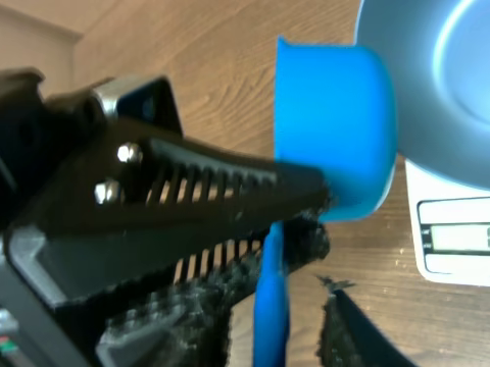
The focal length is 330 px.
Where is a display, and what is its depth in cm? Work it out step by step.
Pixel: (461, 238)
Edge pixels: (474, 224), (474, 250)
Span in the image = 250 - 224 = 26 px
Physical span: about 1.8 cm
Distance from the camera = focal length * physical span / span in the image = 330 * 1.8 / 26 = 22.8 cm
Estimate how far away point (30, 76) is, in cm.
9.8
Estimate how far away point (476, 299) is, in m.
0.24
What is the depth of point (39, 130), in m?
0.09
